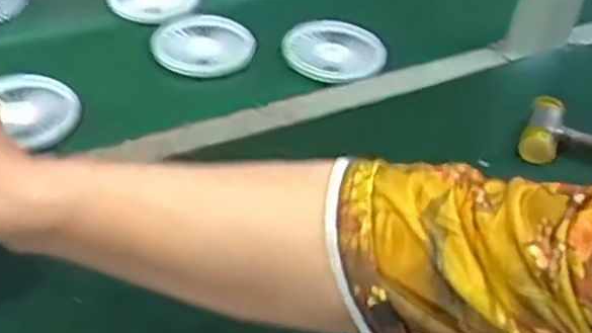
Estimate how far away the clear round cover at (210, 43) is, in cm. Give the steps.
Edge pixels: (149, 45), (257, 45)
Physical size ≈ 10.0 cm
Size in pixels = 257 - 149 = 108 px
Focal length ≈ 700 px
Depth = focal length × physical size / size in pixels = 700 × 10.0 / 108 = 64.8 cm
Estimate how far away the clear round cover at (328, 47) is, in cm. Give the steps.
Edge pixels: (280, 51), (387, 51)
Physical size ≈ 9.8 cm
Size in pixels = 387 - 280 = 107 px
Depth = focal length × physical size / size in pixels = 700 × 9.8 / 107 = 64.1 cm
